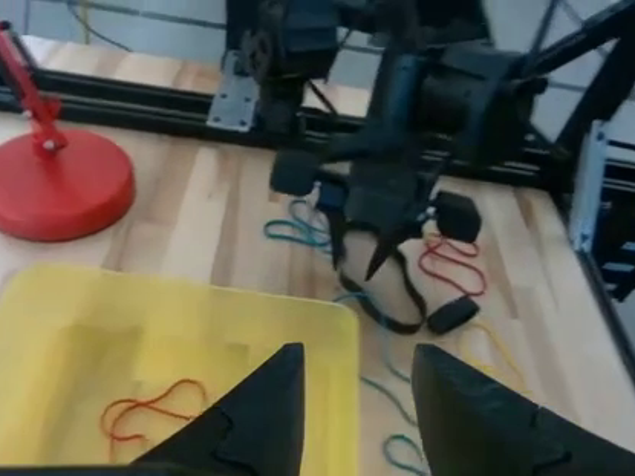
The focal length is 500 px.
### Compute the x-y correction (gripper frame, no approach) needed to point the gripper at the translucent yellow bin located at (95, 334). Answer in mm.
Left 193 mm, then down 126 mm.

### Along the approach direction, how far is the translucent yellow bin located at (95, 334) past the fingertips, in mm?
268 mm.

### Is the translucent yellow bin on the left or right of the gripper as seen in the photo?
Left.

